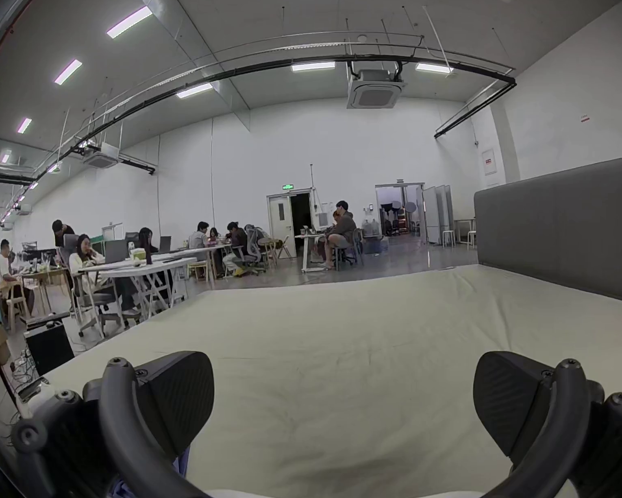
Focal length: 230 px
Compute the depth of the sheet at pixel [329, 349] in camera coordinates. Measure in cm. Depth: 64.3 cm.
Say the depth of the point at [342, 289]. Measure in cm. I'd estimate 132.2 cm.
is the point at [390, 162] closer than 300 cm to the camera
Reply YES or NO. NO
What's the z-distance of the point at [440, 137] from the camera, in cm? Close to 671.3 cm.
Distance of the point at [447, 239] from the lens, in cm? Looks like 602.1 cm.
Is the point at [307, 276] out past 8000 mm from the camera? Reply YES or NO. NO
